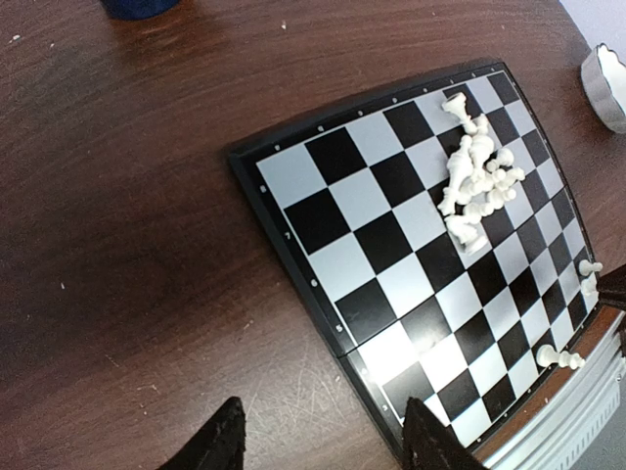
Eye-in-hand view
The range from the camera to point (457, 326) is 21.4 centimetres.
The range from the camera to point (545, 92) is 29.4 centimetres.
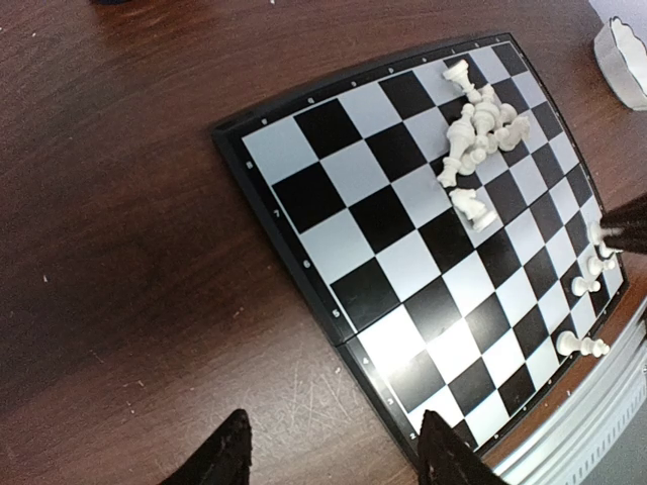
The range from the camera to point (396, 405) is 19.0 centimetres.
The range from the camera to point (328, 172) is 19.1 centimetres.
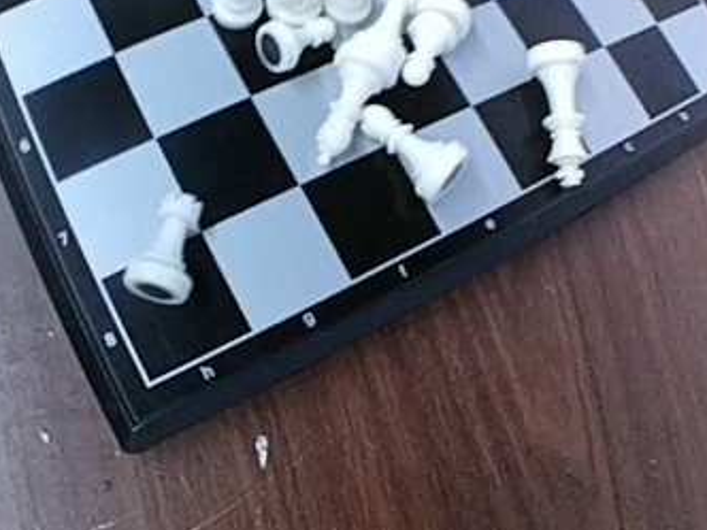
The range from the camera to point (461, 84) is 22.7 centimetres.
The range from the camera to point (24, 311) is 20.0 centimetres.
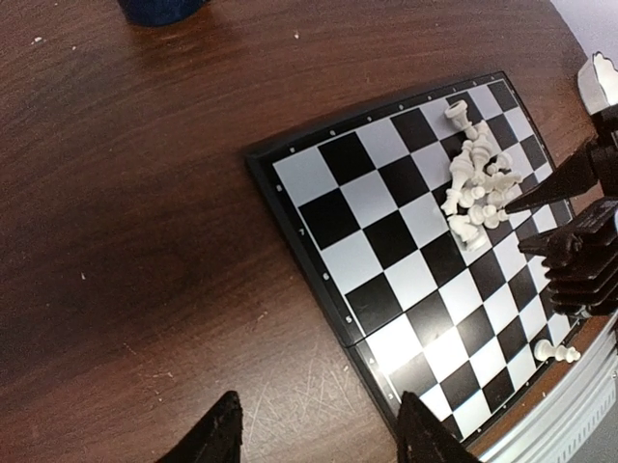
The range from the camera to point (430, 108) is 23.8 centimetres.
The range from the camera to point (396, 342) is 21.0 centimetres.
